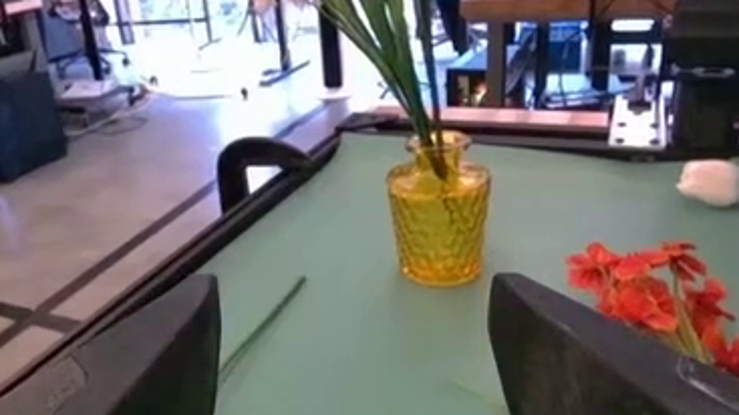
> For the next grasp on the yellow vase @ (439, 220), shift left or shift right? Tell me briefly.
Right, as far as I can tell.
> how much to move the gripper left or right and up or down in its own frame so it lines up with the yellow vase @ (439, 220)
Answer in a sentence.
The gripper should go 89 mm to the right and 116 mm down.
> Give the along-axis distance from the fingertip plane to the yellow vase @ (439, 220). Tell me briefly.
321 mm from the fingertips.
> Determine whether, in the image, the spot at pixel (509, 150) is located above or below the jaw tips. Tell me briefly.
The spot at pixel (509, 150) appears above the jaw tips in the image.
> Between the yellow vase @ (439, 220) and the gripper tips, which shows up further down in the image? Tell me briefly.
In the image, the gripper tips appear further down.
